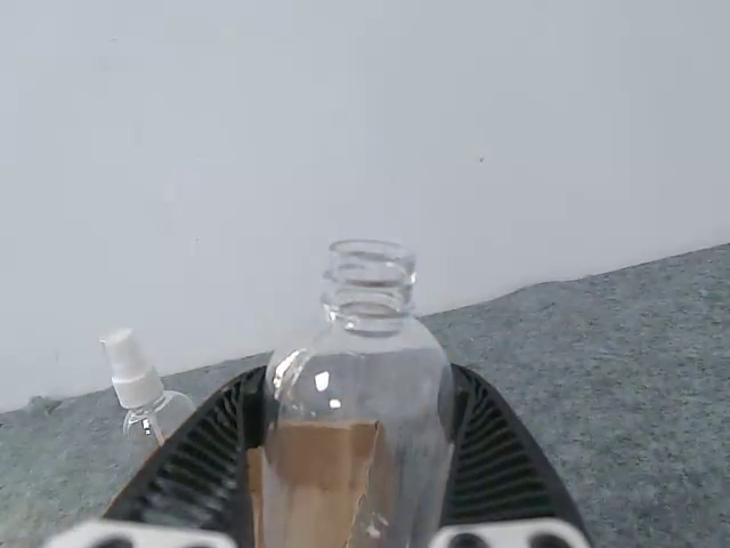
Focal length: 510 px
dist the surface at [311, 138] to the surface at [468, 207]? Round it. Answer: 15 centimetres
distance from camera to the surface at [615, 177]? Round it. Answer: 44 centimetres
Work out how far the plain white wall seen at [365, 113] is from the surface at [187, 364]. Round it. Answer: 31 centimetres
depth from camera for the plain white wall seen at [365, 113]
Round it. Answer: 41 centimetres
How far is the surface at [576, 177] from where the picture was taken? Round it. Answer: 44 centimetres
Would the surface at [492, 209] be more than 90 centimetres from the camera in this shot? Answer: no
Next, the distance between the surface at [492, 209] and the surface at [615, 177]. Round it. Answer: 11 centimetres
